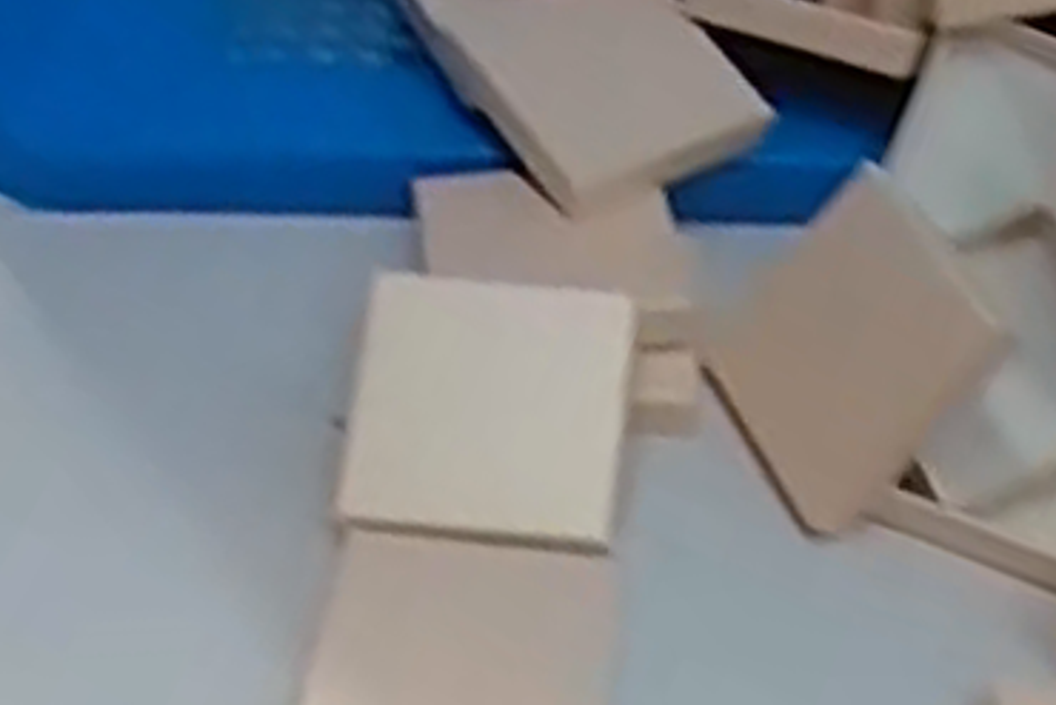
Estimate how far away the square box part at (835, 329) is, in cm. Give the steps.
Opposite edges: (955, 250), (754, 456)
Physical span ≈ 8.0 cm
Apparent span = √((955 - 754)² + (456 - 250)²) = 288 px
Focal length ≈ 1890 px
Depth = focal length × physical span / apparent span = 1890 × 8.0 / 288 = 52.5 cm
